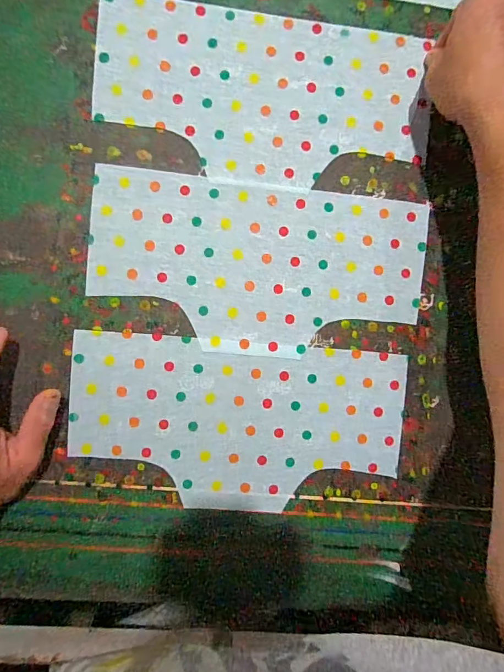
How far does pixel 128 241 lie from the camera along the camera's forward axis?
0.391 metres

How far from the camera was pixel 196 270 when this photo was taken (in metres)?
0.397

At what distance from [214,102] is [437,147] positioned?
22.6 centimetres

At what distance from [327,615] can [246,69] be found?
1.834 ft

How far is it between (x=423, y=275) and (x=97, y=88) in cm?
36.5

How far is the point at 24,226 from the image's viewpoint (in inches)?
15.16

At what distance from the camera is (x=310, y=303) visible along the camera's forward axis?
0.406 m

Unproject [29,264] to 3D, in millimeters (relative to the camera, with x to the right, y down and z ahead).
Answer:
(-210, -68, 388)

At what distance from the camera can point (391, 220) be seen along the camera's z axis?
16.18 inches

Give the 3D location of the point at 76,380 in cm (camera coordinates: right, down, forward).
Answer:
(-16.8, 4.2, 39.3)

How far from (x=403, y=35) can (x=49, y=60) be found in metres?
0.344

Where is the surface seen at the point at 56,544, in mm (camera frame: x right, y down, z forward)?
(-184, 197, 388)

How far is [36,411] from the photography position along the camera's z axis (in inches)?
13.95

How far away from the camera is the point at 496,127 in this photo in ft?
1.029

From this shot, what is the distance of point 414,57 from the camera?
411 mm

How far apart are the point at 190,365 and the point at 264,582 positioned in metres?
0.248

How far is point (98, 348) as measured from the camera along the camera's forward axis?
15.33 inches

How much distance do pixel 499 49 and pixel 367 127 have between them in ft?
0.391
